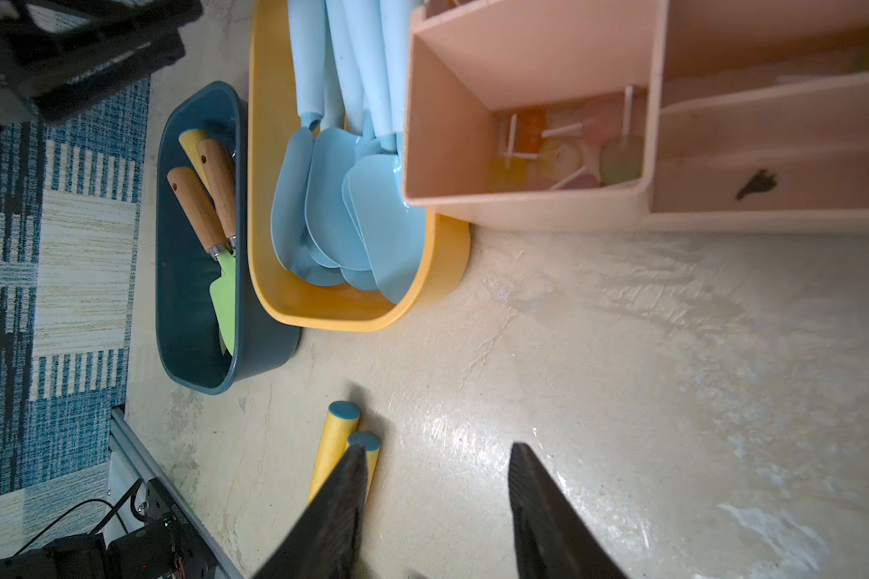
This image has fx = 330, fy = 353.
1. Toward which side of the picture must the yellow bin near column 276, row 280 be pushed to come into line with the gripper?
right
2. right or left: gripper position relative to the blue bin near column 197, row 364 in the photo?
right
